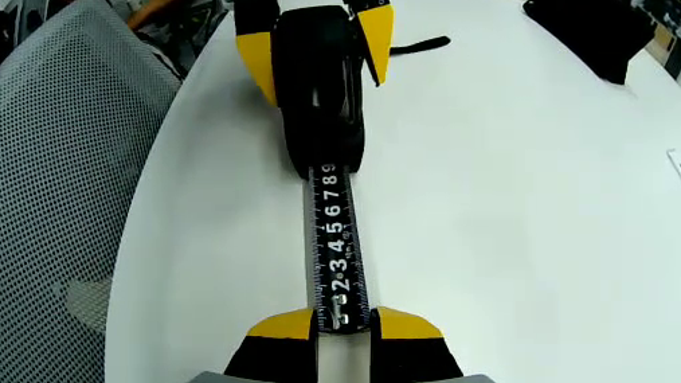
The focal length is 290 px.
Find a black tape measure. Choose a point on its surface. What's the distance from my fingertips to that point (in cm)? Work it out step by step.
Where the fingertips would meet: pixel (353, 298), depth ≈ 12.5 cm
Black tape measure: pixel (337, 264), depth ≈ 13.1 cm
Ahead = object depth − fingertip depth = 13.1 − 12.5 = 0.6 cm
Right of the fingertips ≈ -0.8 cm
Down from the fingertips ≈ -1.6 cm
Distance = √(ahead² + right² + down²) = √(0.6² + (-0.8)² + (-1.6)²) = 1.9 cm
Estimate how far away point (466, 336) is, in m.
0.12
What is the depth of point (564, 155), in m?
0.18
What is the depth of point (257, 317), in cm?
12.7
